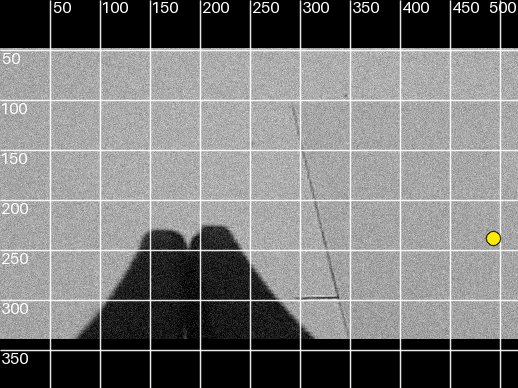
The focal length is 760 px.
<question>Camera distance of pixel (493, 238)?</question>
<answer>About 39.1cm</answer>
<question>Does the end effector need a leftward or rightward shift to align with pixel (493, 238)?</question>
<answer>Right</answer>
